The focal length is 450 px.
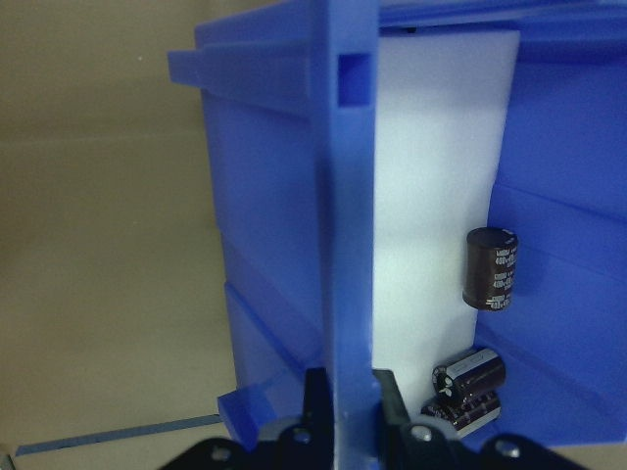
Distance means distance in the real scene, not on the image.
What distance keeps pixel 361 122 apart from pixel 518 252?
0.203 m

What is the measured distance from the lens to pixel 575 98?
22.2 cm

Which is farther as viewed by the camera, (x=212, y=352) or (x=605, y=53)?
(x=212, y=352)

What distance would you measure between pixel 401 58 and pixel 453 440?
0.166m

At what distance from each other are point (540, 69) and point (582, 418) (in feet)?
0.616

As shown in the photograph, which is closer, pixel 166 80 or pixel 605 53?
pixel 605 53

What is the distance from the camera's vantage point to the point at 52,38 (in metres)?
0.248

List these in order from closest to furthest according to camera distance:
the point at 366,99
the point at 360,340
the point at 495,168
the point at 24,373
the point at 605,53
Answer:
the point at 366,99
the point at 360,340
the point at 605,53
the point at 495,168
the point at 24,373

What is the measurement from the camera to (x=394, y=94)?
0.218 m

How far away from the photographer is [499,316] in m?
0.286

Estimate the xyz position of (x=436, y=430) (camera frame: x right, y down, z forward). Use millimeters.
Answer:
(30, 50, 116)

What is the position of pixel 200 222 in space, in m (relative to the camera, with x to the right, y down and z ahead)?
(-0.080, -0.008, 0.309)

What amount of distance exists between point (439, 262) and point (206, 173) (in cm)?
15.9

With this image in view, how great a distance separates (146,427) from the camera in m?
0.369

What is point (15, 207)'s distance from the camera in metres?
0.279

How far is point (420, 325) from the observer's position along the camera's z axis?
0.280 metres

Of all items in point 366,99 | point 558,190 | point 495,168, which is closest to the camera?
point 366,99

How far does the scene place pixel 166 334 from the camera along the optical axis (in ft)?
1.109

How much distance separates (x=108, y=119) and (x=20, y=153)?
5.5 centimetres

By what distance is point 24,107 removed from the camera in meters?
0.258

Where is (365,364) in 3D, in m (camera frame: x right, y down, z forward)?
(0.013, 0.034, 0.120)

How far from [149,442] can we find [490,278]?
0.303m

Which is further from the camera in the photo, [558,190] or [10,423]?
[10,423]
